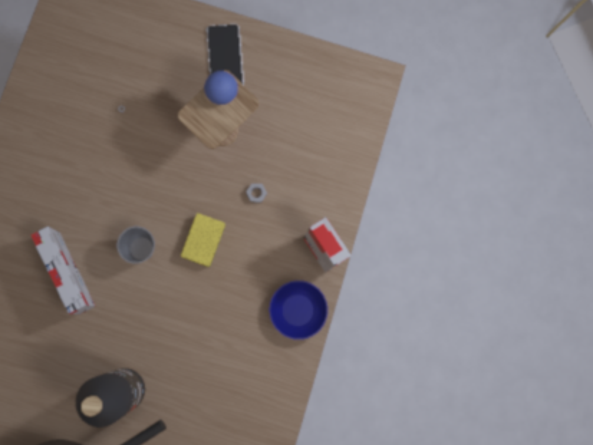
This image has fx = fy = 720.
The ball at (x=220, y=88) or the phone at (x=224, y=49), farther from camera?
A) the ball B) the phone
B

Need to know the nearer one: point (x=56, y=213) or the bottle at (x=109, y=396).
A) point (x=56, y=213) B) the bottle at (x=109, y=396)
B

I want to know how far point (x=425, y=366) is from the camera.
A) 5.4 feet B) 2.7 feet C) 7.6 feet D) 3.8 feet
C

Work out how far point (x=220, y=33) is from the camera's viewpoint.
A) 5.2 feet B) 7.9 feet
A

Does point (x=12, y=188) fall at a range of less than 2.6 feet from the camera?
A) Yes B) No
B

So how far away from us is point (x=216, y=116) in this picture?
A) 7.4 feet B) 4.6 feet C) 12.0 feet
B

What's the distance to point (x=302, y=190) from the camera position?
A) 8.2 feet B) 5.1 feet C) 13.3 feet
B

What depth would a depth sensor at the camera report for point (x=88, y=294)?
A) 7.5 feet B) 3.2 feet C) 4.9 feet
C

